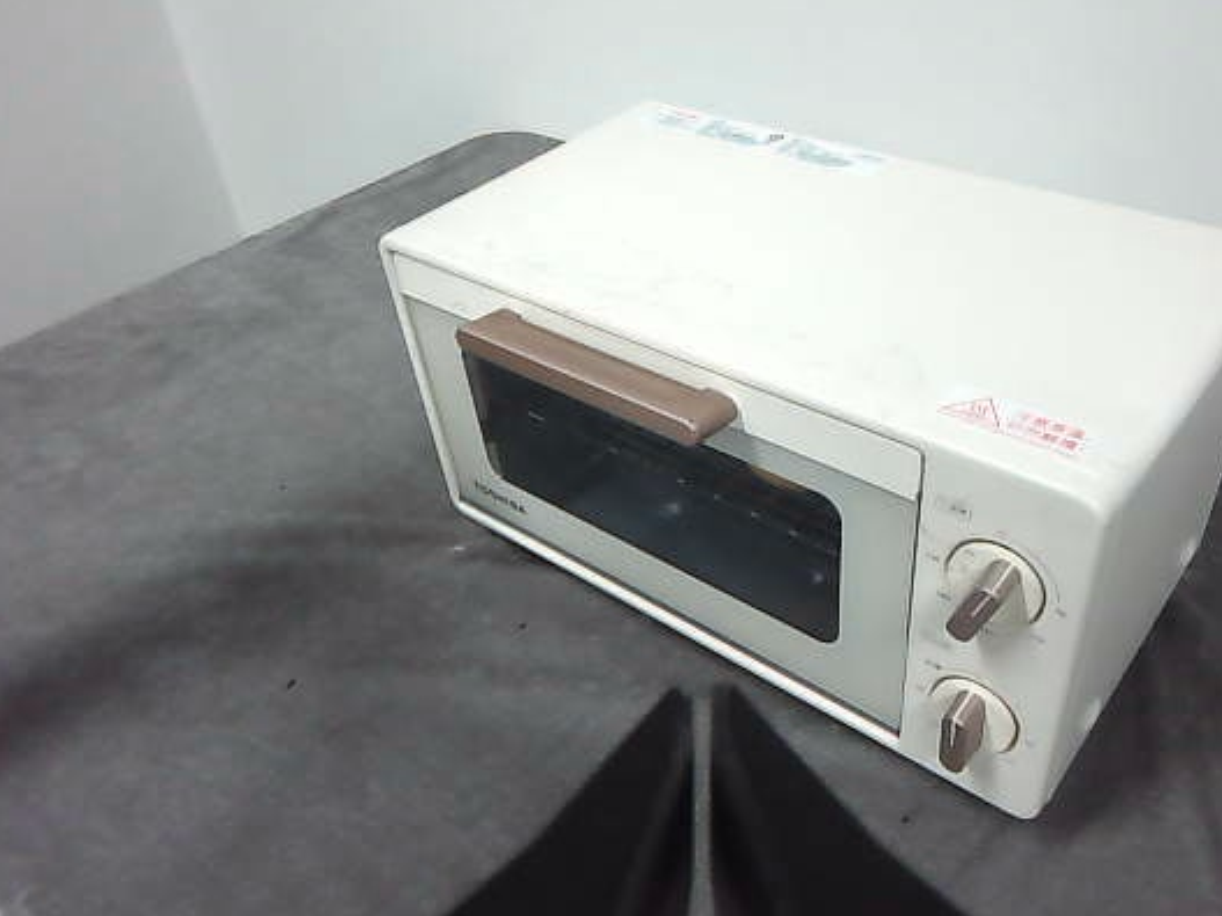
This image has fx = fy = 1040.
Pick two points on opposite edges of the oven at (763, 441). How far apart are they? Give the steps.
Real size ≈ 26.9 cm
Edge pixels: (663, 623), (916, 164)
Apparent size = √((916 - 663)² + (623 - 164)²) = 524 px
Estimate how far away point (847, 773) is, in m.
0.496
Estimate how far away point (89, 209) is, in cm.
143.0
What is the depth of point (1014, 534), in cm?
35.8
